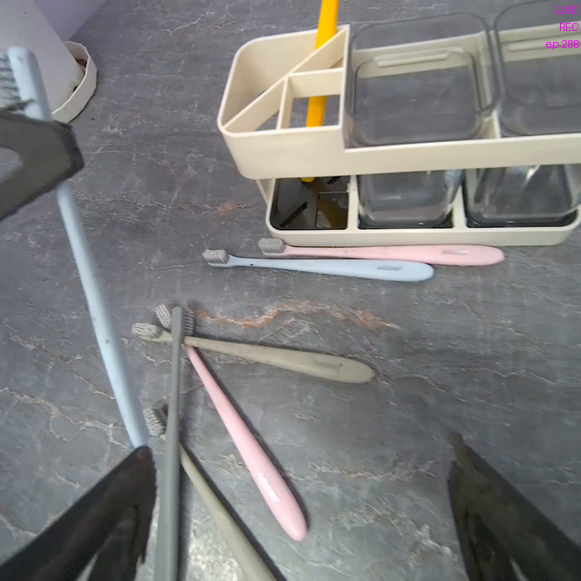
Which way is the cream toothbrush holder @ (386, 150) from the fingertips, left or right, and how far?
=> Right 0.045 m
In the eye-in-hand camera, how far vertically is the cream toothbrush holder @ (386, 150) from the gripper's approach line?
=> Up 0.068 m
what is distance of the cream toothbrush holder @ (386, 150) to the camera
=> 0.177 m
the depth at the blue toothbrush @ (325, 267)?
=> 0.259 m
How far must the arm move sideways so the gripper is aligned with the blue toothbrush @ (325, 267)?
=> Right 0.019 m
